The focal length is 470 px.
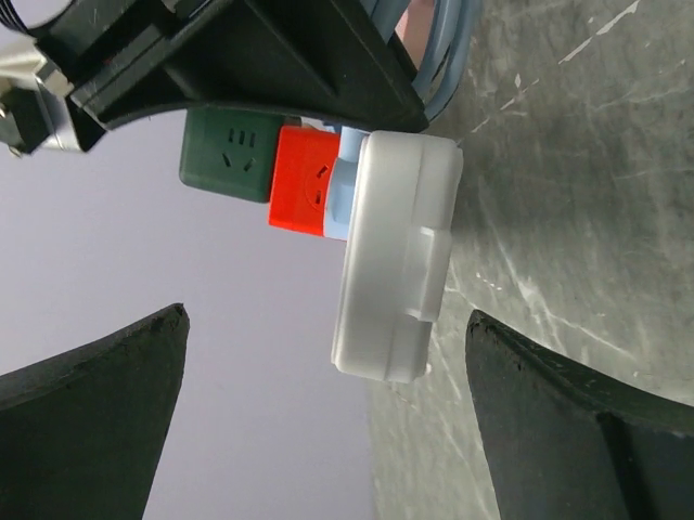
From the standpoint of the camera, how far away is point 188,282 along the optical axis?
25.89 inches

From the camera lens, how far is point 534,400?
0.095m

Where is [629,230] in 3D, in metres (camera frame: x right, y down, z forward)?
(0.117, -0.012, 0.193)

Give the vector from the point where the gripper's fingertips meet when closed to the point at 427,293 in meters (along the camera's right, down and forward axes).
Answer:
(0.030, -0.009, -0.012)

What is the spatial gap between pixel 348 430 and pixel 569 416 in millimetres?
650

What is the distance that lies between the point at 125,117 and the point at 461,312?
26.8 centimetres

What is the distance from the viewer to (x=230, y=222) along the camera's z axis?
67.6 cm

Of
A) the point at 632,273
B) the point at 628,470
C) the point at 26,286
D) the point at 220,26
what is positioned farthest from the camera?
the point at 26,286

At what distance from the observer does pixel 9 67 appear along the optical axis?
181 mm

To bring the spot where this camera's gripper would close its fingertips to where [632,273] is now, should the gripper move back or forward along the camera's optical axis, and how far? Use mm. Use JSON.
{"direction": "forward", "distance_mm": 43}

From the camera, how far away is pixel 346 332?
0.144m

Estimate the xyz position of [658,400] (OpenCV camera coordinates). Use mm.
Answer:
(55, 25, 81)

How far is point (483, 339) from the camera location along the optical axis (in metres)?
0.130

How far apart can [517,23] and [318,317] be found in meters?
0.499

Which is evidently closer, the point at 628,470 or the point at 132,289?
the point at 628,470

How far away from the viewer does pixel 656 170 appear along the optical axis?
179mm

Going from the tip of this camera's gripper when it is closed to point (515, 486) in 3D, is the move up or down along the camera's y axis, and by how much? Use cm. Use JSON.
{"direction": "down", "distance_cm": 3.3}

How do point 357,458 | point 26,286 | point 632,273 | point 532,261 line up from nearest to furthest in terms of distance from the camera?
point 632,273, point 532,261, point 26,286, point 357,458

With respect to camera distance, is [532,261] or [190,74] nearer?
[190,74]

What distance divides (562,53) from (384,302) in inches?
6.87

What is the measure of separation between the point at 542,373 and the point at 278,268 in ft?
1.998

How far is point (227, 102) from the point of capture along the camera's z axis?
16.9 cm

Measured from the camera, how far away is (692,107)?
163 mm

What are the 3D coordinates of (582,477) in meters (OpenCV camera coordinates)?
(0.038, 0.035, 0.076)

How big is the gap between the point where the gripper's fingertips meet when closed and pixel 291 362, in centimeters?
55.1

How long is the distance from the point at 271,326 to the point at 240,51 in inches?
21.71

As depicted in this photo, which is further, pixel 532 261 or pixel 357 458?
pixel 357 458
